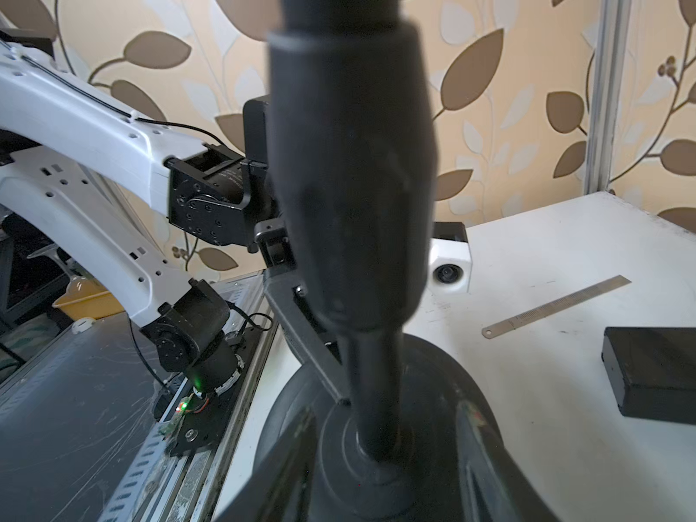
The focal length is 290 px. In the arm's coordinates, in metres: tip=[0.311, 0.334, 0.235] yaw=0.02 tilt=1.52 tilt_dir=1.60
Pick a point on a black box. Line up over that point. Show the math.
Black box: pixel (689, 376)
Going straight down, the gripper lands at: (406, 486)
Error right in the image ~ 0.230 m
Error up in the image ~ 0.114 m
Image right, in the arm's axes = (cos(yaw), sin(yaw)) = (cos(0.02), sin(0.02)) = (1.000, 0.020)
Image up, in the arm's axes = (-sin(yaw), cos(yaw)) = (-0.020, 1.000)
Move = error right * image right + error up * image up = 0.230 * (1.000, 0.020) + 0.114 * (-0.020, 1.000) = (0.228, 0.119) m
Target = tip + move = (0.311, 0.334) + (0.228, 0.119) = (0.539, 0.453) m
Distance to move = sqrt(0.228**2 + 0.119**2) = 0.257 m
Already lined up (within 0.02 m)? 0.257 >= 0.02, so no
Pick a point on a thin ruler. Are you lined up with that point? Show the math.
Thin ruler: pixel (599, 289)
Going straight down, the gripper lands at: (406, 486)
Error right in the image ~ 0.262 m
Error up in the image ~ 0.279 m
Image right, in the arm's axes = (cos(yaw), sin(yaw)) = (cos(0.02), sin(0.02)) = (1.000, 0.020)
Image up, in the arm's axes = (-sin(yaw), cos(yaw)) = (-0.020, 1.000)
Move = error right * image right + error up * image up = 0.262 * (1.000, 0.020) + 0.279 * (-0.020, 1.000) = (0.256, 0.284) m
Target = tip + move = (0.311, 0.334) + (0.256, 0.284) = (0.567, 0.618) m
Distance to move = sqrt(0.256**2 + 0.284**2) = 0.382 m
Lined up (within 0.02 m)? 0.382 >= 0.02, so no
